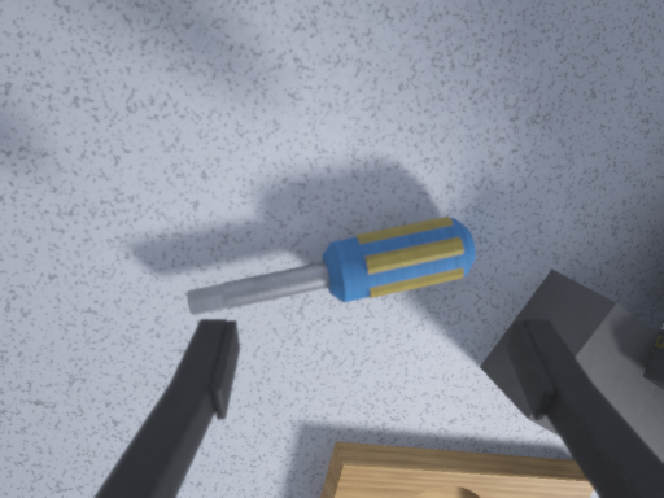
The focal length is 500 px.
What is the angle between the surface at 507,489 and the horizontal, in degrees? 0°
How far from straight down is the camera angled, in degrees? 20°
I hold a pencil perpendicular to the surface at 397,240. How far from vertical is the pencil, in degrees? 52°
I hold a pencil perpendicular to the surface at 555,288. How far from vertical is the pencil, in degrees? 90°
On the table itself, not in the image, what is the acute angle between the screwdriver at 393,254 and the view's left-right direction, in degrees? 9°
